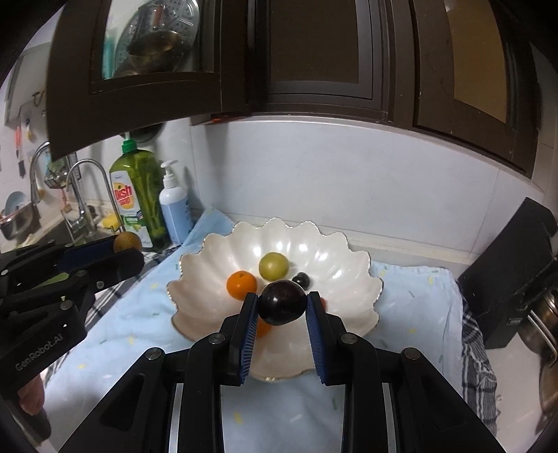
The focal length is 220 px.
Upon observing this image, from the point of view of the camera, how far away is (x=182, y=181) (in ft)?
1.40

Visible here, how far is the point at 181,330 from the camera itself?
19.8cm

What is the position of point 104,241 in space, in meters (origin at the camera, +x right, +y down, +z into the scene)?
(-0.126, 0.001, 0.114)

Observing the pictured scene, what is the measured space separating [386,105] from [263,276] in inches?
16.12

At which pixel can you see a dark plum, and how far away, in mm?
(281, 302), 110 mm

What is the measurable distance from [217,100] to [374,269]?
0.40 metres

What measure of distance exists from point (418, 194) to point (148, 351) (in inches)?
15.24

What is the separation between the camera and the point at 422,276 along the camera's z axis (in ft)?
1.05

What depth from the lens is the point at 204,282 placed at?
315mm

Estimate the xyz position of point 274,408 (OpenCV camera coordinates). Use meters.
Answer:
(-0.008, 0.186, 0.183)

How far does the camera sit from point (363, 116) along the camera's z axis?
358 mm

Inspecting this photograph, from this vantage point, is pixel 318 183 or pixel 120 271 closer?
pixel 120 271

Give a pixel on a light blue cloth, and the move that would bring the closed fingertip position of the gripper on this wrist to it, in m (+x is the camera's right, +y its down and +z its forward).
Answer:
(412, 314), offset (0.200, 0.078, 0.146)

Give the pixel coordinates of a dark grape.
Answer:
(301, 279)

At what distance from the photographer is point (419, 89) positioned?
0.25 metres

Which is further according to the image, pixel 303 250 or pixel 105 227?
pixel 105 227

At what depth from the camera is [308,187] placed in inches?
14.13

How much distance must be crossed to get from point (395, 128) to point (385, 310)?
0.30 meters

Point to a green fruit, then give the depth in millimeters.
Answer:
(273, 266), 322 millimeters

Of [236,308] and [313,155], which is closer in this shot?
[236,308]

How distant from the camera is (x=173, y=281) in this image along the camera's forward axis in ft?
0.85
